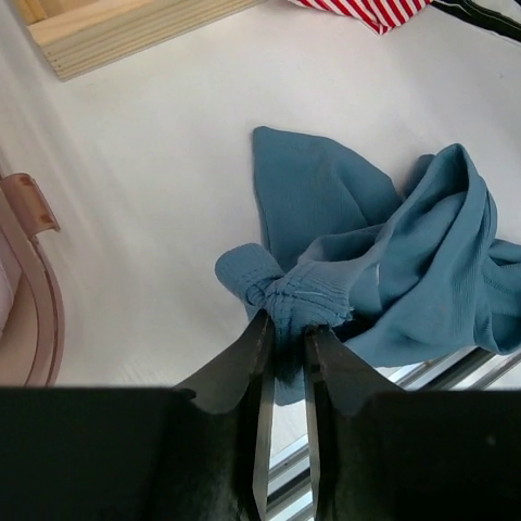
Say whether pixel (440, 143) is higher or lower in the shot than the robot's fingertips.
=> Higher.
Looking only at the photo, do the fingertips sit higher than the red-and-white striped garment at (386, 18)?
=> No.
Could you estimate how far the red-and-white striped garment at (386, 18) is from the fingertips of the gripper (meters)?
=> 0.376 meters.
